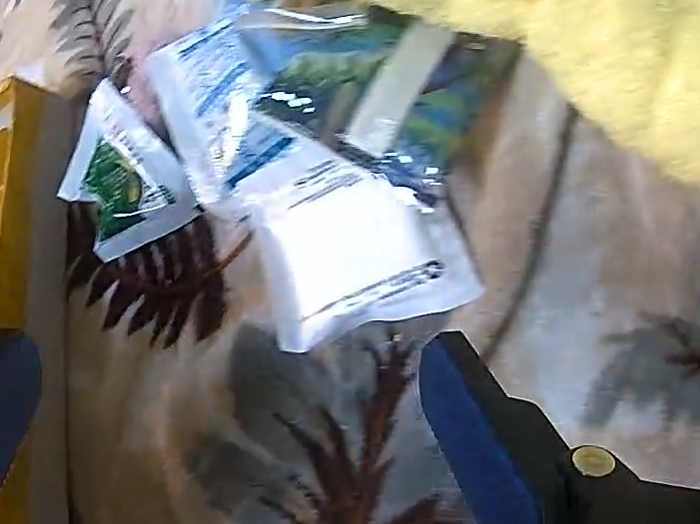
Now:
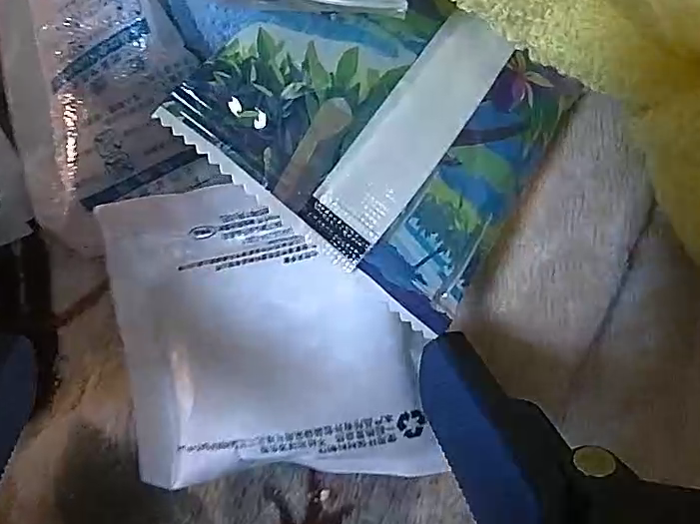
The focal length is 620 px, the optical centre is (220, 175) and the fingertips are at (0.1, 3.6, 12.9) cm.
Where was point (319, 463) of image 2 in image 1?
[387, 313]
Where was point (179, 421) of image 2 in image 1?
[299, 305]
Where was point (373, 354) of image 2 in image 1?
[403, 231]
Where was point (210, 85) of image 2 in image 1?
[276, 92]
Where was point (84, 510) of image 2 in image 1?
[246, 384]
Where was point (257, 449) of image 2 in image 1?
[344, 305]
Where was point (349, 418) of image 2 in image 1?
[394, 272]
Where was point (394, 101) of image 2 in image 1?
[381, 76]
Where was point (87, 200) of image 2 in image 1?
[231, 180]
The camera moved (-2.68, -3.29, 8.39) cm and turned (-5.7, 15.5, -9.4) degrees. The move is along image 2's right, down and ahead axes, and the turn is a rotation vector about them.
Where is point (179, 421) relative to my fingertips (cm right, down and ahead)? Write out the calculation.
Match in image 1: (299, 305)
Lens distortion: noticeable, but triangulation still works here
Corrected for the turn = (299, 305) rotated by (5.7, -15.5, 9.4) degrees = (114, 239)
Shift in y = 239 - 421 = -182 px
Pixels from centre = 239 - 175 = 64 px
Depth = (focal length · move down - pixels from centre · move ahead) / shift = (620 · (-3.29) - 64 · 8.39) / (-182) = (-2039.8 - 536.96) / (-182) = -2576.76 / (-182) = 14.2 cm
Right of the camera ≈ -1.0 cm
Down from the camera ≈ 6.0 cm
From the fingertips = (right, down, depth) - fingertips = (-1.0, 6.0, 14.2) - (0.1, 3.6, 12.9) = (-1.1, 2.4, 1.3) cm
Between the fingers? no
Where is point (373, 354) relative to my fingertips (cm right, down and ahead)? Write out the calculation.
Match in image 1: (403, 231)
Lens distortion: small
Corrected for the turn = (403, 231) rotated by (5.7, -15.5, 9.4) degrees = (224, 182)
Shift in y = 182 - 354 = -172 px
Pixels from centre = 182 - 175 = 7 px
Depth = (focal length · move down - pixels from centre · move ahead) / shift = (620 · (-3.29) - 7 · 8.39) / (-172) = (-2039.8 - 58.73) / (-172) = -2098.53 / (-172) = 12.2 cm
Right of the camera ≈ 3.2 cm
Down from the camera ≈ 3.7 cm
From the fingertips = (right, down, depth) - fingertips = (3.2, 3.7, 12.2) - (0.1, 3.6, 12.9) = (3.1, 0.1, -0.7) cm
Between the fingers? maybe
